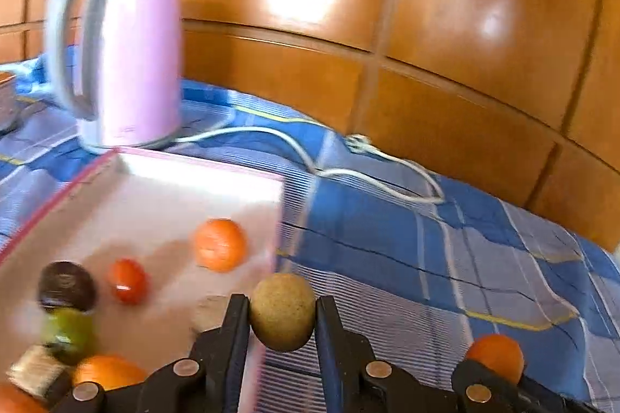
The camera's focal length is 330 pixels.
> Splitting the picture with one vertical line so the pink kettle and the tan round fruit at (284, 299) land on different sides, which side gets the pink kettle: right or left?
Left
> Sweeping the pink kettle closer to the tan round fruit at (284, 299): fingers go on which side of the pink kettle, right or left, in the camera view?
Left
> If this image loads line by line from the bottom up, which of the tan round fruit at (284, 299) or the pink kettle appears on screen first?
The tan round fruit
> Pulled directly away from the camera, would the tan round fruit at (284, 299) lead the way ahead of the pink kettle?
No
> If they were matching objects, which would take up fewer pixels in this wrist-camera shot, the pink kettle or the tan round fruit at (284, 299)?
The pink kettle
